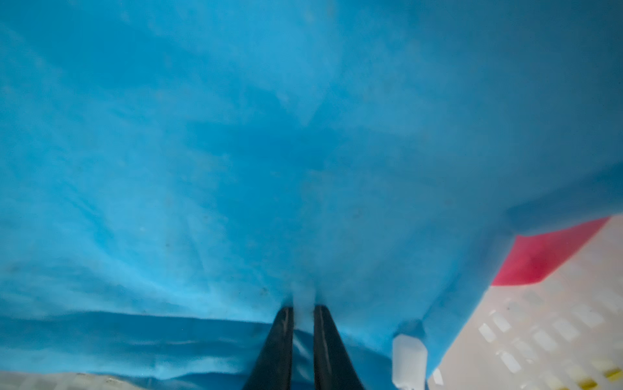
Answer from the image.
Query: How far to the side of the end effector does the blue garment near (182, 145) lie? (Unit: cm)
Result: Roughly 3.7 centimetres left for the blue garment.
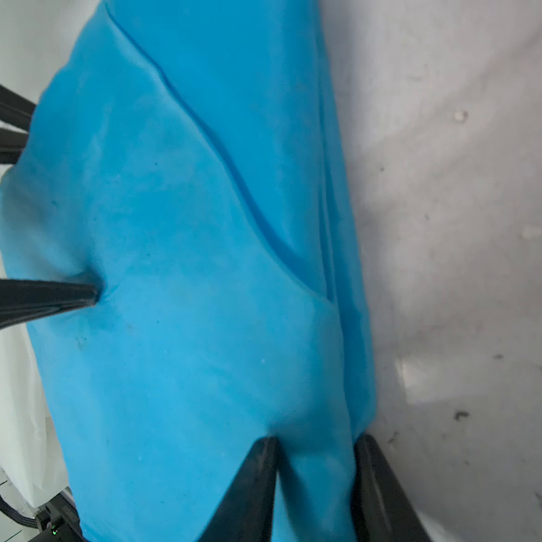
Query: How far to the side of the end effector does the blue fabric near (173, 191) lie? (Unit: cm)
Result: Roughly 4.4 centimetres left for the blue fabric.
